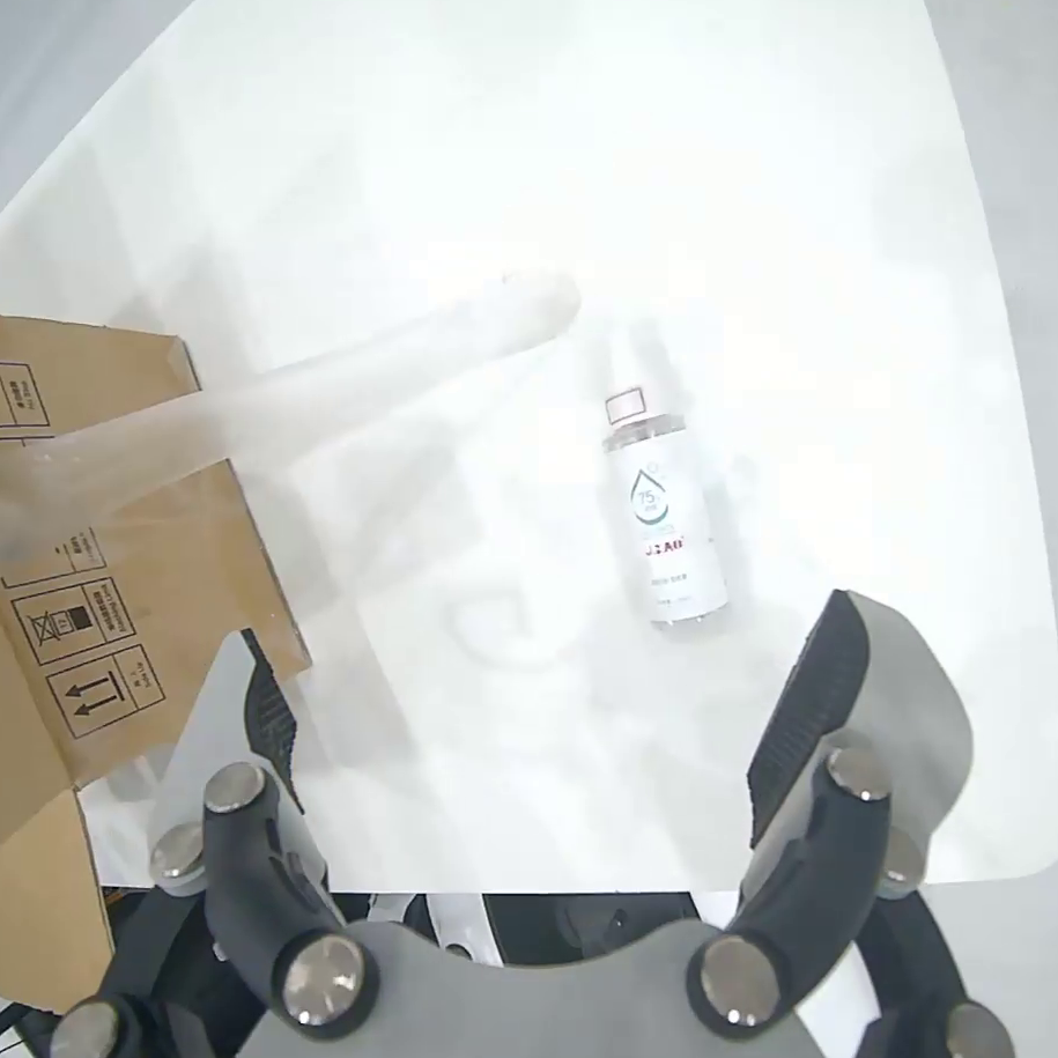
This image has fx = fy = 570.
Guess the length of the white bottle located at (650,449).
Answer:
13.5 cm
Estimate the white bottle located at (650,449)'s real width, not how big it looks in the image.
Answer:
3.6 cm
How much distance separates the camera from the white bottle located at (650,449)?
Answer:
24.7 cm
